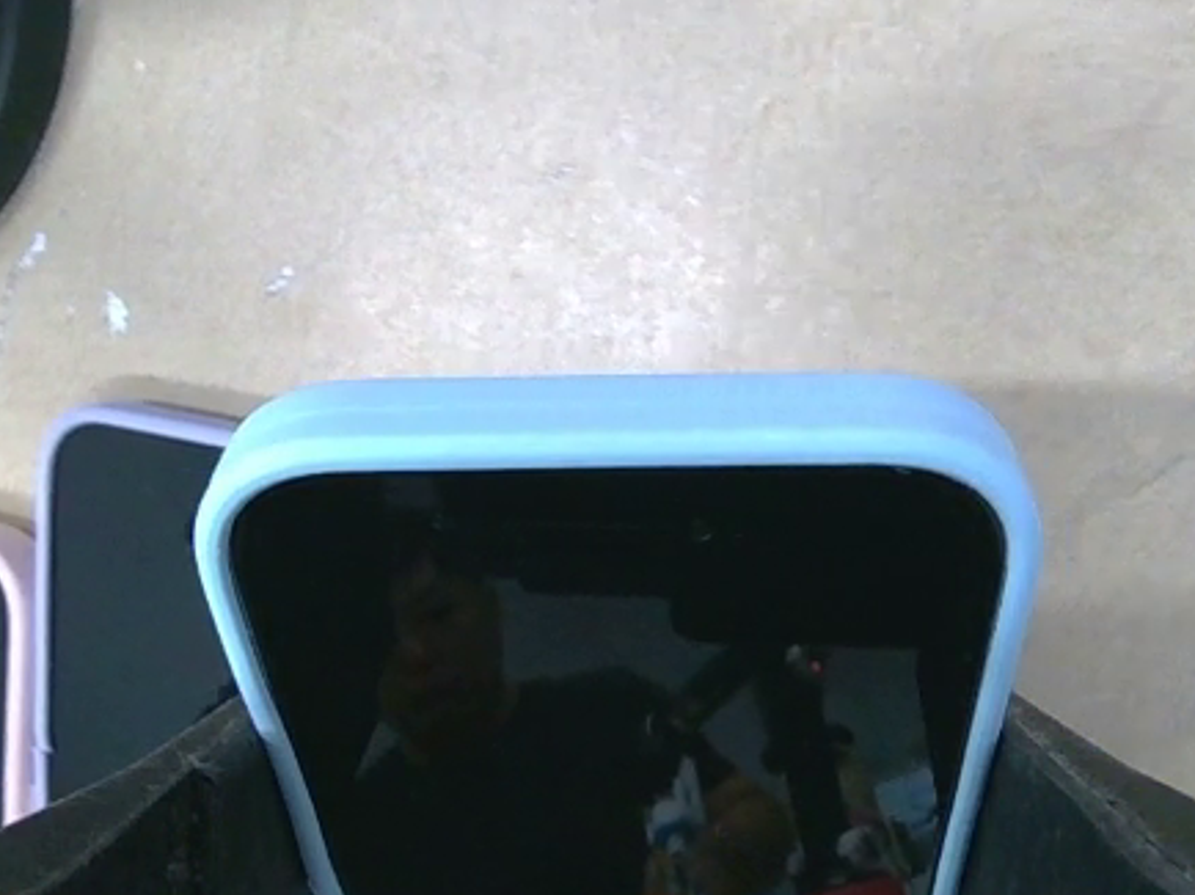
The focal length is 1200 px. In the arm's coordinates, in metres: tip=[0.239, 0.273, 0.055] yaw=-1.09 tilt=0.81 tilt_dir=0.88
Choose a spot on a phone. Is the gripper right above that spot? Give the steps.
Phone: pixel (615, 777)
Where the gripper would land: (634, 697)
Offset right in the image ≈ 0.008 m
Offset up in the image ≈ -0.001 m
Image right, in the arm's axes = (cos(yaw), sin(yaw)) = (cos(-1.09), sin(-1.09)) = (0.462, -0.887)
Image up, in the arm's axes = (-sin(yaw), cos(yaw)) = (0.887, 0.462)
Move = offset right * image right + offset up * image up = 0.008 * (0.462, -0.887) + (-0.001) * (0.887, 0.462) = (0.003, -0.008) m
Target = tip + move = (0.239, 0.273) + (0.003, -0.008) = (0.242, 0.265) m
Length of the move = sqrt(0.003^2 + (-0.008)^2) = 0.009 m
Lined up (within 0.02 m)? 0.009 < 0.02, so yes
